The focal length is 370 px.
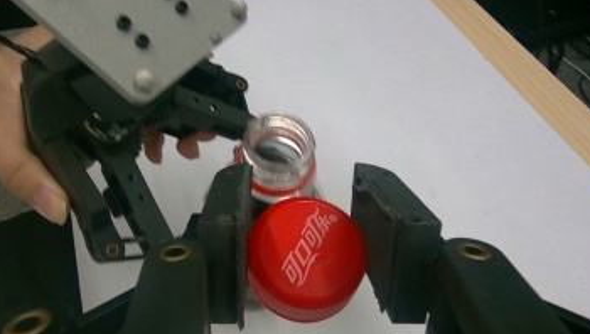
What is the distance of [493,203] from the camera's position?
0.358 m

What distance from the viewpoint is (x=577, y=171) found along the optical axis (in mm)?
393

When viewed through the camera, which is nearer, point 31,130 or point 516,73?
point 31,130

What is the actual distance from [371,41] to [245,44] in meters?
0.157

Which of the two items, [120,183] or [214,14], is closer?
[214,14]

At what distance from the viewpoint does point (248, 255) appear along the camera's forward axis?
3.34 inches

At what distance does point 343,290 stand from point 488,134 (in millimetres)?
382

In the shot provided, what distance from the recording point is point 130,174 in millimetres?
154

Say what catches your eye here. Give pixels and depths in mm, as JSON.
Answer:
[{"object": "three-cornered plate", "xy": [113, 19], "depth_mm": 107}, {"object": "cap", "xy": [305, 258], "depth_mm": 84}]

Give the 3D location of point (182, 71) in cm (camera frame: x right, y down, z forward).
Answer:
(-3.7, -3.1, 11.9)

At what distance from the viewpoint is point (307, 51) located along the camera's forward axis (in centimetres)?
44.0

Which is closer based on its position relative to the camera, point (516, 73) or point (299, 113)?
point (299, 113)

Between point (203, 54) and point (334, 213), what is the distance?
2.89 inches

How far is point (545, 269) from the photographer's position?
1.075ft

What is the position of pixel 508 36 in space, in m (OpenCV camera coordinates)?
(0.297, -0.183, 0.534)

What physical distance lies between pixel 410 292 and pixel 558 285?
1.053 ft

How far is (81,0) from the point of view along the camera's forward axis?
102 millimetres

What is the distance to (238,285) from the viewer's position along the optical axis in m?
0.075
